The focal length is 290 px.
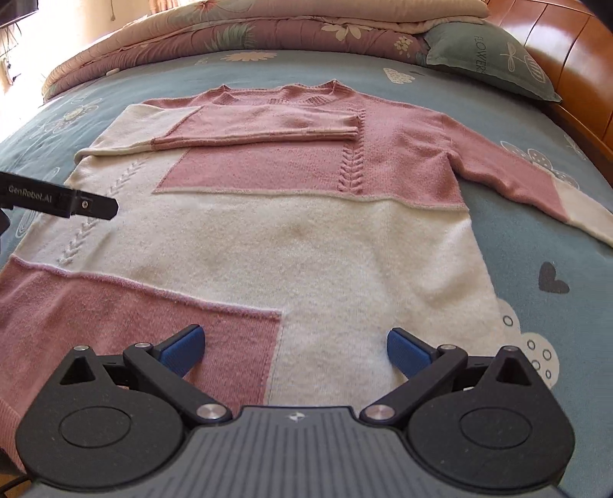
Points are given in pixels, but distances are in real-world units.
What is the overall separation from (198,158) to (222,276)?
15.6cm

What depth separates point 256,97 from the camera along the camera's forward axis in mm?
380

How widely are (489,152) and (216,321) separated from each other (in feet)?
1.212

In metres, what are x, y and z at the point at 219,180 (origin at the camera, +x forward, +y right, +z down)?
(0.237, -0.068, -0.073)

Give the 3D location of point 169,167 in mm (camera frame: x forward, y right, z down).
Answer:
(258, -129, -97)

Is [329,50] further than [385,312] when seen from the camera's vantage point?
Yes

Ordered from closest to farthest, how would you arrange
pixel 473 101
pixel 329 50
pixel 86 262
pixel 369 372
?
pixel 369 372 < pixel 86 262 < pixel 473 101 < pixel 329 50

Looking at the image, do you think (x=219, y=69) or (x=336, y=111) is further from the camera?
(x=219, y=69)

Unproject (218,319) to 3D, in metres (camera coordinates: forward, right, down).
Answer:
(0.158, -0.045, 0.032)

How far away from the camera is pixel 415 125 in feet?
0.981

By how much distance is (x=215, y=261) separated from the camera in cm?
18.4

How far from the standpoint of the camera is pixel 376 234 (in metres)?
0.194

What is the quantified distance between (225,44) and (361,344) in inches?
37.77

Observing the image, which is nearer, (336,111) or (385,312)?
(385,312)

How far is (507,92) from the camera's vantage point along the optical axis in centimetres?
57.9

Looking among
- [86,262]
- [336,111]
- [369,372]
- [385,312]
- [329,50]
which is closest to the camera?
[369,372]

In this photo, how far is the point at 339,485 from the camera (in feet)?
0.126

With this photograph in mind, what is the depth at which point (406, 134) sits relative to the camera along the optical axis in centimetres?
27.7

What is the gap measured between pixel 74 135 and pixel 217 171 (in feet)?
1.269

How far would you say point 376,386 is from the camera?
0.439ft

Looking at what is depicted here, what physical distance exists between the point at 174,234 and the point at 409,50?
0.848 m

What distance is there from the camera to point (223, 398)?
0.130 meters

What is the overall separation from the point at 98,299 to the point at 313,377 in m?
0.150
